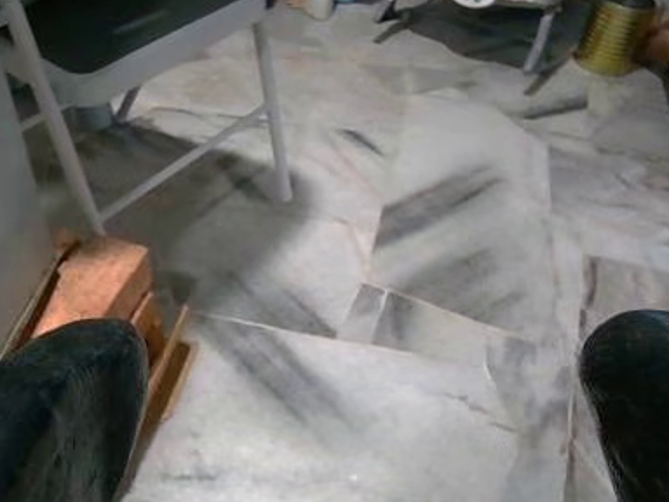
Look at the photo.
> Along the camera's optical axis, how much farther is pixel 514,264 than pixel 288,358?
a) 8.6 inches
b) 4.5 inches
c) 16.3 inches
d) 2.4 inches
a) 8.6 inches
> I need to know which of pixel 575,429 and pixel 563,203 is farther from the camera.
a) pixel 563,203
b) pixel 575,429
a) pixel 563,203
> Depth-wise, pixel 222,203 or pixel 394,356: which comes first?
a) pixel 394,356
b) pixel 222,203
a) pixel 394,356
